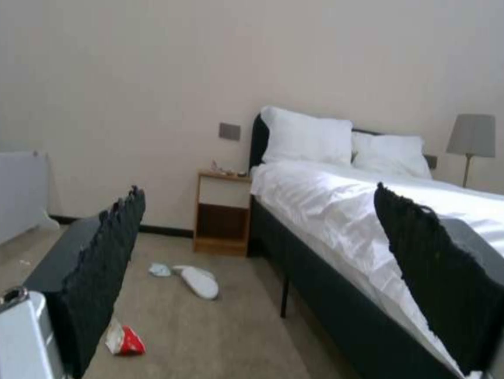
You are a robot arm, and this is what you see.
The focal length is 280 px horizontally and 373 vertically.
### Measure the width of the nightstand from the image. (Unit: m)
0.40

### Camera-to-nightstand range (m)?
2.12

